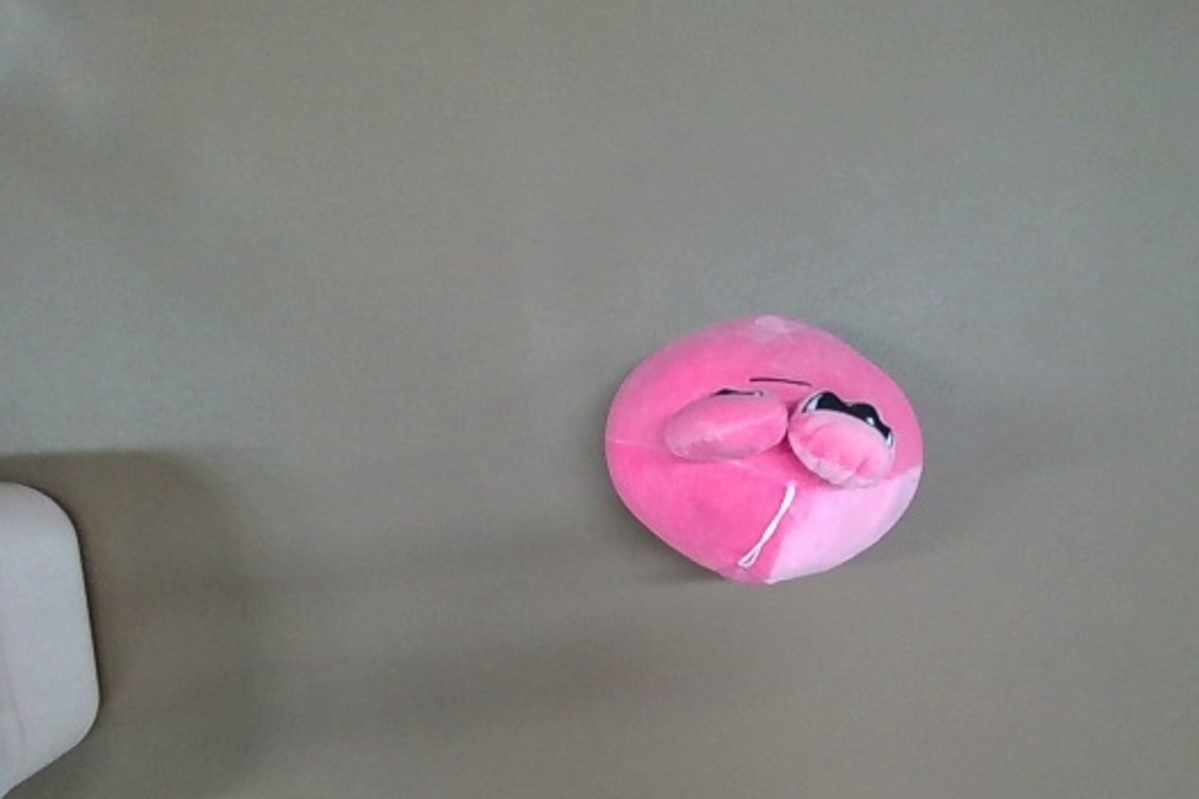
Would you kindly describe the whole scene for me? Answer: A round pink stuffed toy with black and white eye details and a thin white loop of string rests on a plain grey surface. Part of a pale object with rounded corners shows at the lower left edge. The rest of the view is empty apart from soft shadows.
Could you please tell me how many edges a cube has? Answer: A cube has 12 edges.
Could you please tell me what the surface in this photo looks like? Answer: It is a plain, smooth, greyish surface with some soft shadows on it.
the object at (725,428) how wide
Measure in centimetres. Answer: 3.5 centimeters
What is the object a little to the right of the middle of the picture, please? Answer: A pink plush toy
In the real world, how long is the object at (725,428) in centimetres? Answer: 6.3 centimeters
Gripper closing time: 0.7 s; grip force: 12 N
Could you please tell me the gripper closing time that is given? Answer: The gripper closing time is given as 0.7 s.
